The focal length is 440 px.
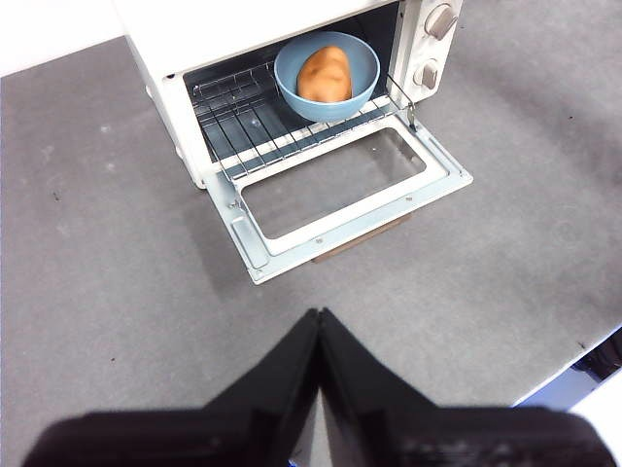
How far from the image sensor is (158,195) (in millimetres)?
577

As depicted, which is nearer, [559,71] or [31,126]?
[31,126]

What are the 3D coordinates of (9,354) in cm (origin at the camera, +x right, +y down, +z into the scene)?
(-33.1, 12.9, 47.3)

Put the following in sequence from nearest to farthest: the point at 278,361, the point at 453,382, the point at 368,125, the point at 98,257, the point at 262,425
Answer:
the point at 262,425, the point at 278,361, the point at 453,382, the point at 98,257, the point at 368,125

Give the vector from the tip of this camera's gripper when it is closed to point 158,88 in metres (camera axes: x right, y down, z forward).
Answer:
(-0.148, -0.165, 0.287)

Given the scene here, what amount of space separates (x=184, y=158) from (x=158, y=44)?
14.2 cm

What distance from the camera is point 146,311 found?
49.7cm

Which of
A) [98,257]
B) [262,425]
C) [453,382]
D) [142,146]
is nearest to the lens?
[262,425]

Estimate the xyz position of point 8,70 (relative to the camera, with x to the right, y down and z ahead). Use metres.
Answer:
(-0.483, -0.255, 0.687)

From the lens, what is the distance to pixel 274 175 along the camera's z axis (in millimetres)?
593

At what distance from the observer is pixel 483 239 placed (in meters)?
0.54

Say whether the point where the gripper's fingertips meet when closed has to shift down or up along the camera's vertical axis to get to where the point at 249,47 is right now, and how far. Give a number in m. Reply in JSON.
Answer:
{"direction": "up", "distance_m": 0.207}

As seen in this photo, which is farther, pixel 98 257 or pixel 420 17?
pixel 98 257

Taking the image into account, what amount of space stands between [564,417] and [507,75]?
733 millimetres

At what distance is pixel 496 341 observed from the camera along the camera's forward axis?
47.9 centimetres

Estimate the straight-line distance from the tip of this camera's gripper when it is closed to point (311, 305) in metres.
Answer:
0.38

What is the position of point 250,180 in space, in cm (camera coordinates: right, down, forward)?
(-8.3, -6.6, 54.0)

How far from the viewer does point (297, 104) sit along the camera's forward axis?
1.698 ft

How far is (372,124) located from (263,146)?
0.481 feet

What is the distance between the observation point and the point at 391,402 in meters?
0.08

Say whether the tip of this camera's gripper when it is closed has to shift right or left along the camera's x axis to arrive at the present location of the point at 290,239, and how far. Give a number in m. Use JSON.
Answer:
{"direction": "left", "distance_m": 0.033}

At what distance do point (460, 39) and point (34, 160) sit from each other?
669 millimetres

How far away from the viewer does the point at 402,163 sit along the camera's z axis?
60.2cm

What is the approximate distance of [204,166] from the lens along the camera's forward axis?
1.726 ft

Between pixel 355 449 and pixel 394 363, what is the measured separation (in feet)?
1.35

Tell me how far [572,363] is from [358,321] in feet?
0.75

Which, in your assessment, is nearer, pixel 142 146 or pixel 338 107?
pixel 338 107
